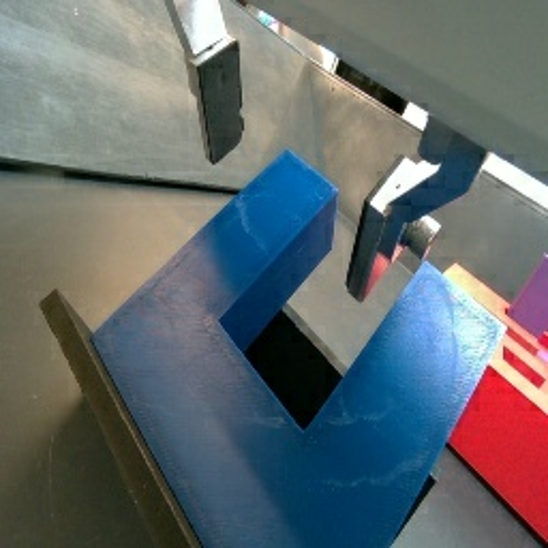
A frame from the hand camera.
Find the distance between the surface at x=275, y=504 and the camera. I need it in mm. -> Roughly 109 mm from the viewpoint.
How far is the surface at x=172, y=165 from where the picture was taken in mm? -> 322 mm.
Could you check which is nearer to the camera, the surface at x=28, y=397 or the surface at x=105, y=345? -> Should be the surface at x=28, y=397.
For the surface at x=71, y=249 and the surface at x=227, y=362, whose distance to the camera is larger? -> It's the surface at x=71, y=249.
